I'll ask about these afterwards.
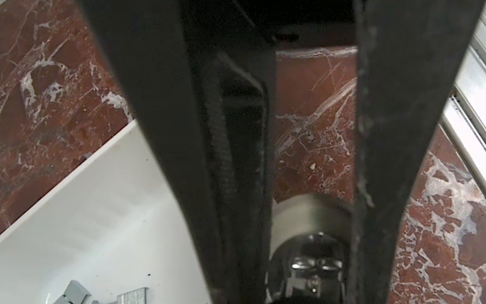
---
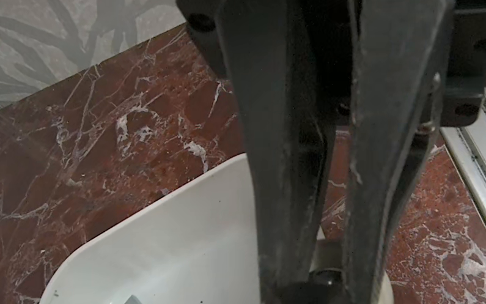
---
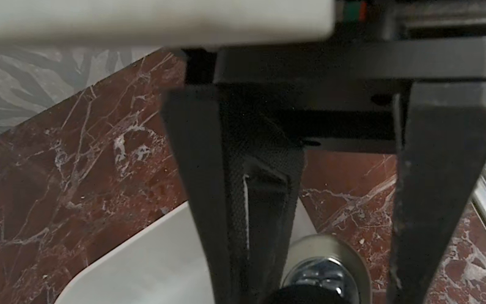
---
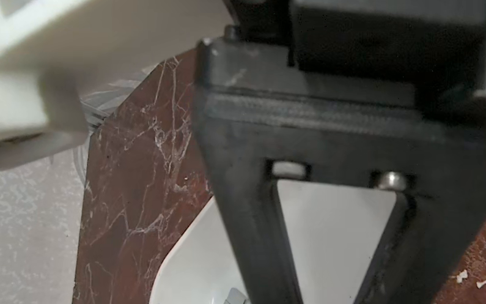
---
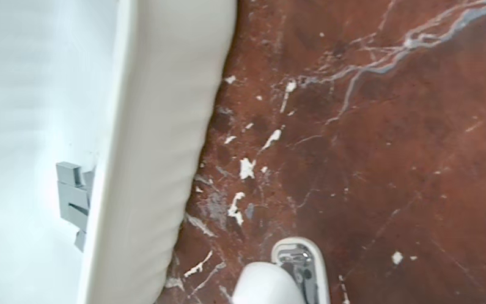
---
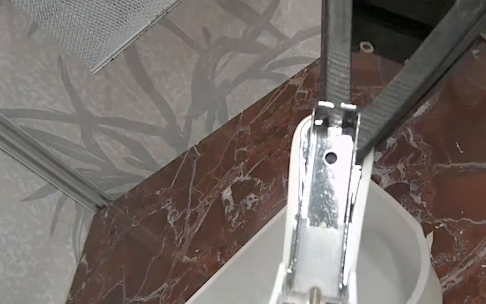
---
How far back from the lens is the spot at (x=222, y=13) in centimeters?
Approx. 71.6 cm.

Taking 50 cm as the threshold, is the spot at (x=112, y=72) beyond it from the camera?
Yes.

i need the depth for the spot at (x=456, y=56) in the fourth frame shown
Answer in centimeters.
Approx. 6.2 cm.

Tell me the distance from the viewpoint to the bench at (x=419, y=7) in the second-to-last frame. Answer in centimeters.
Approx. 13.9 cm.

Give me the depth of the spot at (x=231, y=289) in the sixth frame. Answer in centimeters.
Approx. 39.7 cm.

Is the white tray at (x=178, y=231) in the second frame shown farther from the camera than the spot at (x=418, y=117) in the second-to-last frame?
Yes.

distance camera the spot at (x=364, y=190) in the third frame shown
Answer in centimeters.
Approx. 37.0 cm.

